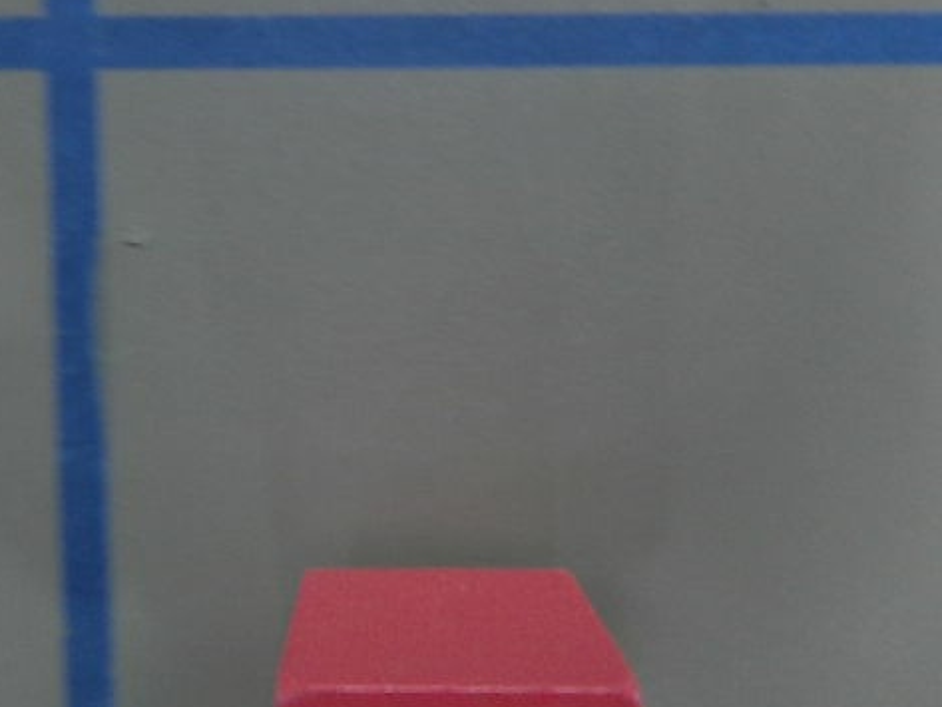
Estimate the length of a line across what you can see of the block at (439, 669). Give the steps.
Real size ≈ 5.0 cm
Opposite edges: (281, 669), (630, 669)
Size in the image = 630 - 281 = 349 px
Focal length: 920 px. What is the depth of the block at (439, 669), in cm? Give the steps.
Depth = focal length × real size / size in the image = 920 × 5.0 / 349 = 13.2 cm
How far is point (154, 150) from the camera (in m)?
0.18
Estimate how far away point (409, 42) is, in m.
0.18
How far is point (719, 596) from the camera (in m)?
0.18
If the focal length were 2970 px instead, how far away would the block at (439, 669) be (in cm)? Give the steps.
Depth = focal length × real size / size in the image = 2970 × 5.0 / 349 = 42.6 cm
